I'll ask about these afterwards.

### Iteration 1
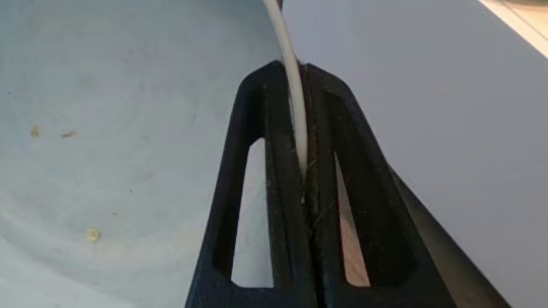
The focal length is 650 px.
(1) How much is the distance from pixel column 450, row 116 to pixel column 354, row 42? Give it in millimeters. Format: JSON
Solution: {"answer_mm": 172}

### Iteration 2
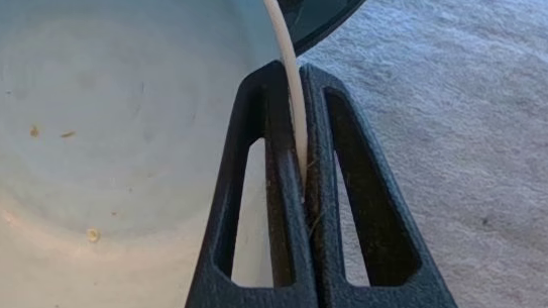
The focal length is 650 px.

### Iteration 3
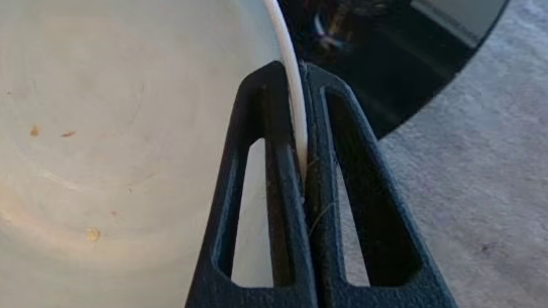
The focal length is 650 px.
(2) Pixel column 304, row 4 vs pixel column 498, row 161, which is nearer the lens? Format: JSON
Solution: {"answer": "pixel column 304, row 4"}
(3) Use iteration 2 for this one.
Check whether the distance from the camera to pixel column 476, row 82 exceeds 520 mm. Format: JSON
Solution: {"answer": true}
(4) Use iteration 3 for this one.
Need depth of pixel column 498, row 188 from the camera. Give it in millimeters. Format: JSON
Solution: {"answer_mm": 1042}
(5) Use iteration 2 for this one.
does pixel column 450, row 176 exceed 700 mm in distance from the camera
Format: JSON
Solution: {"answer": true}
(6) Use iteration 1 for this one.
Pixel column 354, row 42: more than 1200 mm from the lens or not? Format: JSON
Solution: {"answer": false}
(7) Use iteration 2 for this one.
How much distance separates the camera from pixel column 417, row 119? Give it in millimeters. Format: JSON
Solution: {"answer_mm": 1077}
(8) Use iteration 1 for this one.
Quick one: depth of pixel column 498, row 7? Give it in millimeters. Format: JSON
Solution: {"answer_mm": 621}
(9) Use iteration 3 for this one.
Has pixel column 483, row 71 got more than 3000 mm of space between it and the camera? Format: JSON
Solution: {"answer": false}
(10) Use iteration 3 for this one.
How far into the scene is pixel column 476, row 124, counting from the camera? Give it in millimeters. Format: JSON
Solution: {"answer_mm": 1072}
